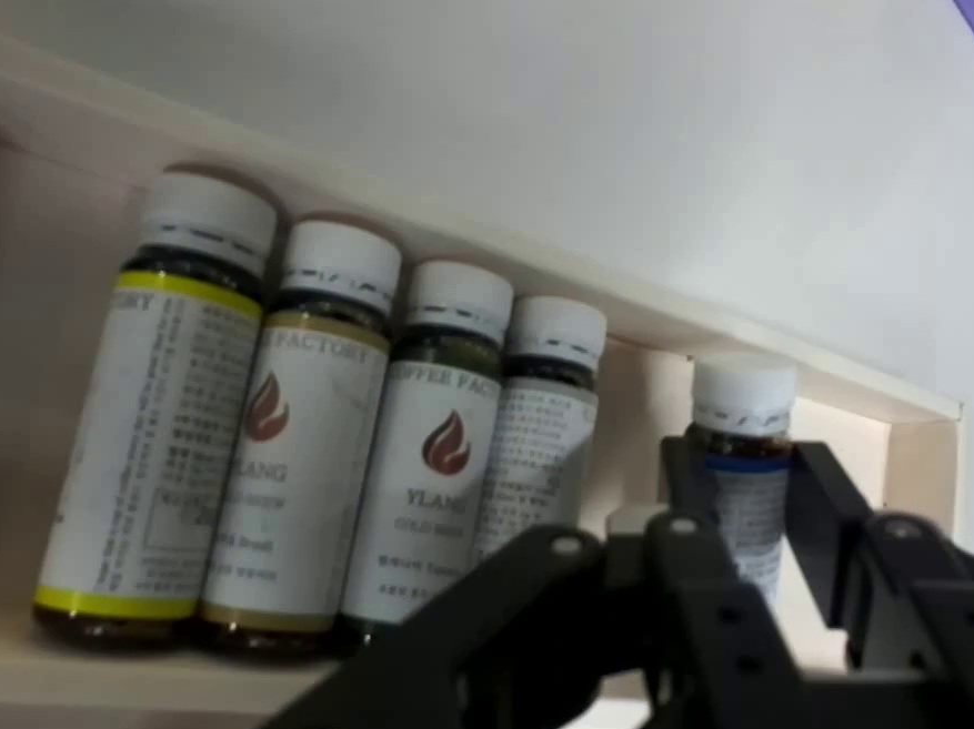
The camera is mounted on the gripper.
Of the two objects, the cap at pixel [206, 218] and the cylindrical bottle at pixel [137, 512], the one with the shorter real length is the cap.
Vertical direction in the photo, the cylindrical bottle to the cap at pixel [206, 218]: up.
To sit at the horizontal centre of the frame, the cylindrical bottle should move right.
